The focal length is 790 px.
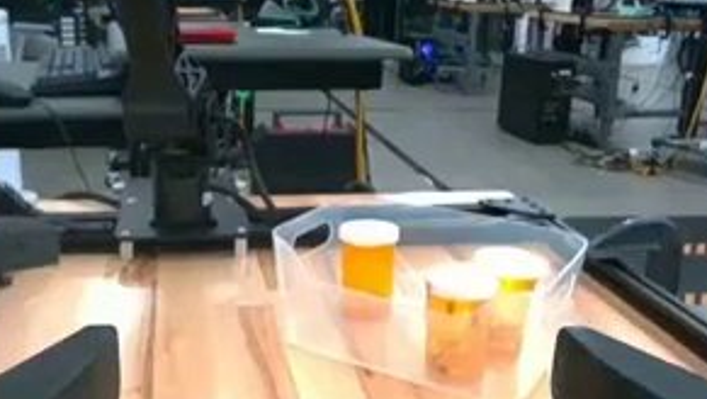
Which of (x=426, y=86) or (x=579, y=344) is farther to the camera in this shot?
(x=426, y=86)

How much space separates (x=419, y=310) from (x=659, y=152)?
4.171 metres

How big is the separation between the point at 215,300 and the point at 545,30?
4.643m

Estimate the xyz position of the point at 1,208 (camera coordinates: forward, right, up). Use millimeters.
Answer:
(716, -335, -8)

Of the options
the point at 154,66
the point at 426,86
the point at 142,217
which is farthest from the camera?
the point at 426,86

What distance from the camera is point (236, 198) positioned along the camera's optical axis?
0.818 meters

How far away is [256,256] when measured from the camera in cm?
74.0

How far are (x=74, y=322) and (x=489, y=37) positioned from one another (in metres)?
5.298

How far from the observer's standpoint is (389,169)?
13.046ft

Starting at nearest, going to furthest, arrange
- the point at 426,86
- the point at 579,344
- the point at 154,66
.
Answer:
the point at 579,344, the point at 154,66, the point at 426,86

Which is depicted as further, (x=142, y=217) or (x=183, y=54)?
(x=142, y=217)

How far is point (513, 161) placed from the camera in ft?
14.243

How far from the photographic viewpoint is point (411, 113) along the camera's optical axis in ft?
17.154

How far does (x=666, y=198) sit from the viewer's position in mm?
3849

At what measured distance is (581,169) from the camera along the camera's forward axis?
430.1 cm

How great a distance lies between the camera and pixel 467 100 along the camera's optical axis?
5.604 m

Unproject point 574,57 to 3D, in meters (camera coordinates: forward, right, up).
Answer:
(4.522, 1.208, 0.785)

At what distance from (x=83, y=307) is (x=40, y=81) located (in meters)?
0.638

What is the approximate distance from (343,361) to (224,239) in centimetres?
23.8

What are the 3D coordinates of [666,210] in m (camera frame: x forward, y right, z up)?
(3.679, 1.392, -0.052)

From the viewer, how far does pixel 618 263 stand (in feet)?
2.365

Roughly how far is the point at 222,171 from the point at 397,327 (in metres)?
0.429
